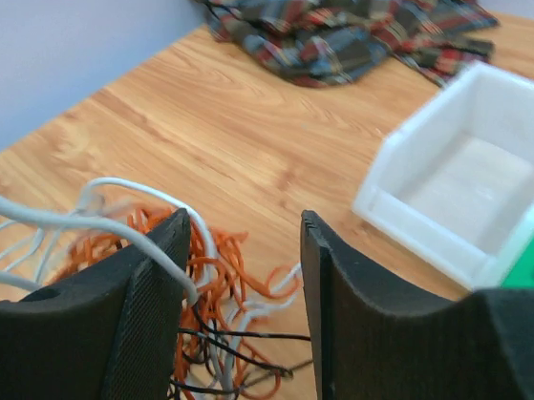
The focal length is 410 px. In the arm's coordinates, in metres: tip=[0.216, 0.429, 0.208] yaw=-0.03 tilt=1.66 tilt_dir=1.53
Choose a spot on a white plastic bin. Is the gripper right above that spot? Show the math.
White plastic bin: pixel (479, 163)
Where the gripper would land: (289, 393)
Offset right in the image ≈ 0.192 m
Offset up in the image ≈ 0.195 m
Image right, in the arm's axes = (cos(yaw), sin(yaw)) = (cos(-0.03), sin(-0.03)) = (1.000, -0.030)
Image up, in the arm's axes = (-sin(yaw), cos(yaw)) = (0.030, 1.000)
Move = offset right × image right + offset up × image up = 0.192 × (1.000, -0.030) + 0.195 × (0.030, 1.000) = (0.198, 0.189) m
Goal = tip + move = (0.216, 0.429) + (0.198, 0.189) = (0.414, 0.618) m
Length of the move = √(0.198² + 0.189²) = 0.274 m
Lined up (within 0.02 m)? 0.274 ≥ 0.02, so no
